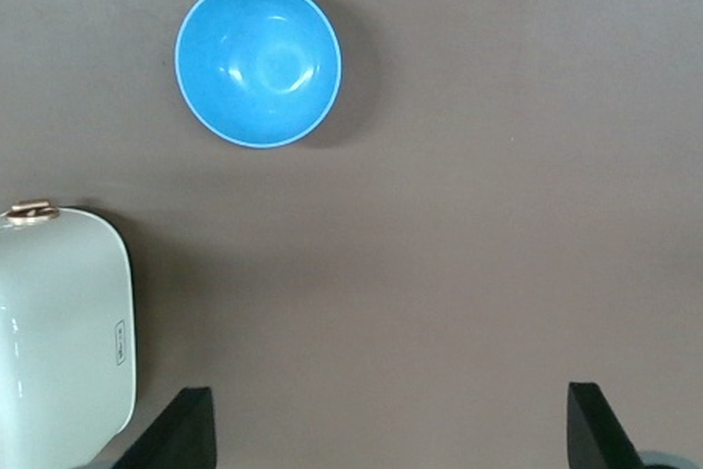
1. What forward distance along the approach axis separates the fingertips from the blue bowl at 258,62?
376 millimeters
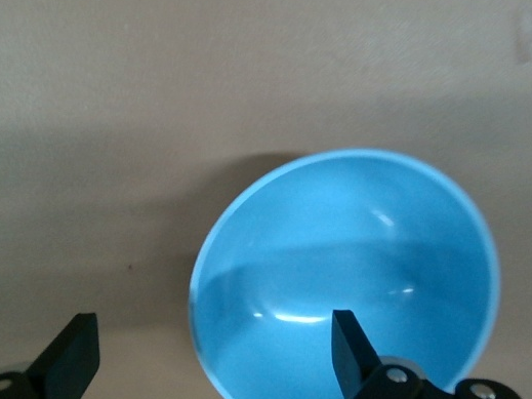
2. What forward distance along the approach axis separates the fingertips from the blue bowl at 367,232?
52 millimeters
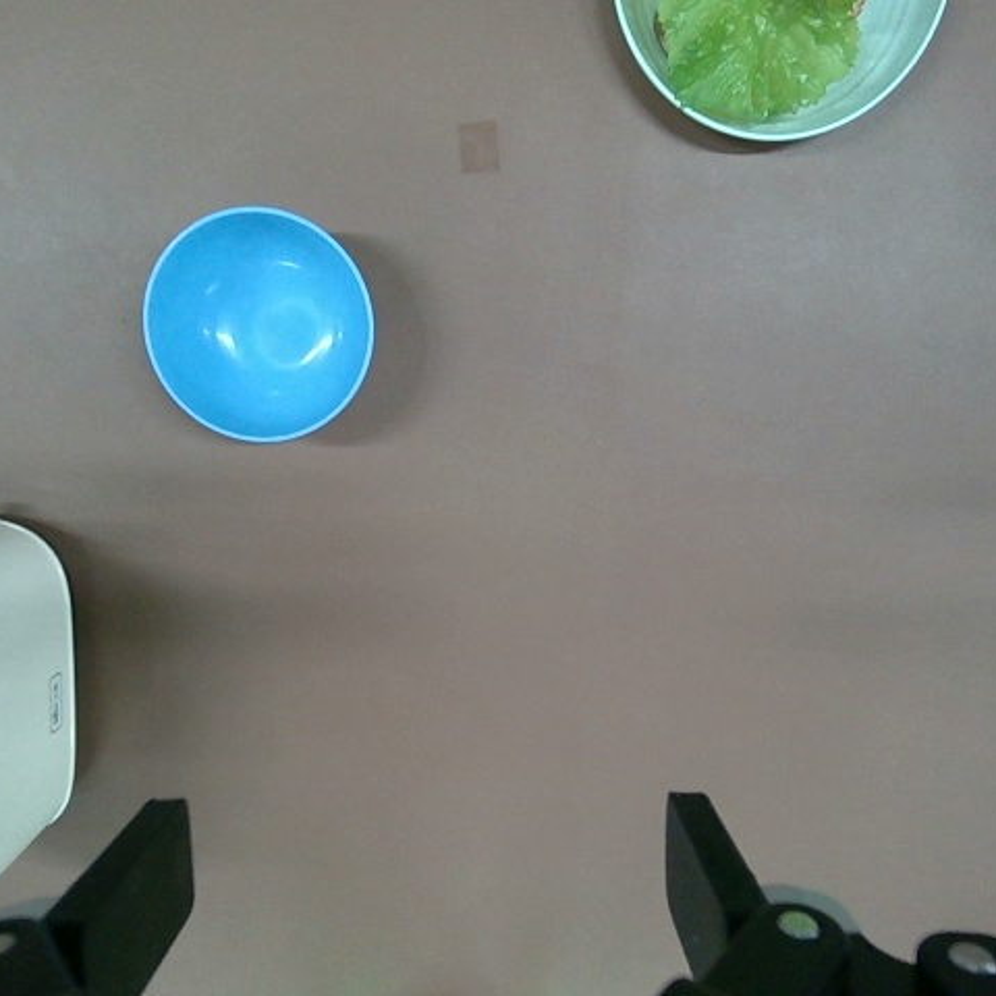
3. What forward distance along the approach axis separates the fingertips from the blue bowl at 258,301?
363 millimeters
